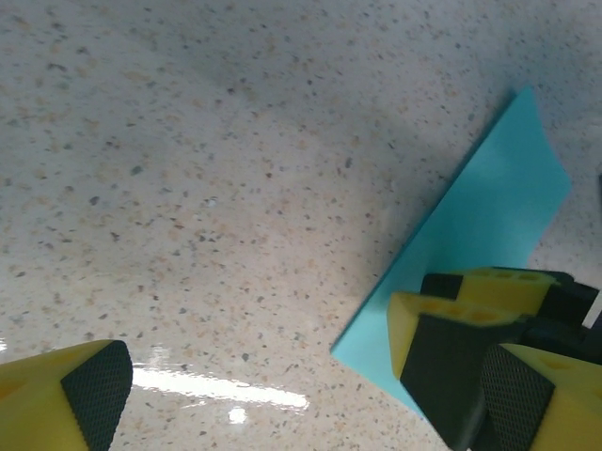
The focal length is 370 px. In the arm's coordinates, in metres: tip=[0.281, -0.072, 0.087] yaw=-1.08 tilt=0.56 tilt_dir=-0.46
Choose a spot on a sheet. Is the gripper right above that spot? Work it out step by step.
Sheet: at (494, 202)
Where the gripper would land: (227, 276)
Gap right in the picture ~ 0.168 m
Gap up in the picture ~ 0.026 m
Picture right, in the arm's axes = (cos(yaw), sin(yaw)) = (cos(-1.08), sin(-1.08)) = (0.471, -0.882)
Picture up, in the arm's axes = (-sin(yaw), cos(yaw)) = (0.882, 0.471)
Move = gap right * picture right + gap up * picture up = 0.168 * (0.471, -0.882) + 0.026 * (0.882, 0.471) = (0.102, -0.136) m
Target = tip + move = (0.281, -0.072) + (0.102, -0.136) = (0.383, -0.208) m
Distance to move = sqrt(0.102**2 + (-0.136)**2) = 0.170 m
Lined up (within 0.02 m)? 0.170 >= 0.02, so no
